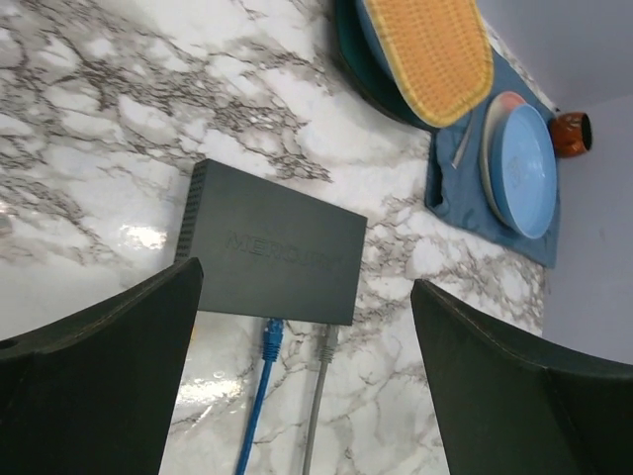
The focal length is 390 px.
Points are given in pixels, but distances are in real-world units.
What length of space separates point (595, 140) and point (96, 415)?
34.85 inches

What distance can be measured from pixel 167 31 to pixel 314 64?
132mm

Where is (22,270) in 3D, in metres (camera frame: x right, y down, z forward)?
(-0.163, 0.016, 0.210)

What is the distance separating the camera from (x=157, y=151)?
25.8 cm

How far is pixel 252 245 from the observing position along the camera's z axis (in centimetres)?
27.6

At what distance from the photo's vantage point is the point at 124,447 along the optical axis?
0.315 feet

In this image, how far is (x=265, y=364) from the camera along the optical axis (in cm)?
29.9

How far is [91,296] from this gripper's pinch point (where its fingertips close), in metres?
0.155

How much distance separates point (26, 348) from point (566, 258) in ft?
2.713

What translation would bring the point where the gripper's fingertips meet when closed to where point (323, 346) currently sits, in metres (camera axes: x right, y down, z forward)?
(0.011, 0.074, 0.196)

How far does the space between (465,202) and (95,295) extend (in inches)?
16.78

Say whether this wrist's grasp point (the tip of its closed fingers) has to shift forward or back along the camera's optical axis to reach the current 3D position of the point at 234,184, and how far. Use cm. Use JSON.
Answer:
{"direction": "forward", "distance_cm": 11.8}

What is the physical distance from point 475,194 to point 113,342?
0.509 metres

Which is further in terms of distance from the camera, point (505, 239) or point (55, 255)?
point (505, 239)

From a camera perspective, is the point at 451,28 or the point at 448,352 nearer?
the point at 448,352

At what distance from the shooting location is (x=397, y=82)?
1.079 ft

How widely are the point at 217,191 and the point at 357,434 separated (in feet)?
0.906

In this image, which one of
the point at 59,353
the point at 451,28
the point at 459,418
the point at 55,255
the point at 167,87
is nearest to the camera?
the point at 59,353

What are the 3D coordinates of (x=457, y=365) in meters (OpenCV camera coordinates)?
(0.036, 0.032, 0.100)

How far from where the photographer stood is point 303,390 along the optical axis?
337 mm

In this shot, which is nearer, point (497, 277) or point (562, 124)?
point (497, 277)

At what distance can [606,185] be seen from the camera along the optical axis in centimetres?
69.5

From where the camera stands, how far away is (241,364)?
0.976ft

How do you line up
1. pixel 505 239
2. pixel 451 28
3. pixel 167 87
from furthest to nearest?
pixel 505 239
pixel 451 28
pixel 167 87

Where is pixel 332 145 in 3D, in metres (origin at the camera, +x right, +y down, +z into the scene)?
(0.013, -0.090, 0.362)

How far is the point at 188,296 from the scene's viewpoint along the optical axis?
14.4cm

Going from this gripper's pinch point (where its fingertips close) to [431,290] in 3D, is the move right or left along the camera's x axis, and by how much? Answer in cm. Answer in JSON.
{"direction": "right", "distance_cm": 4.4}
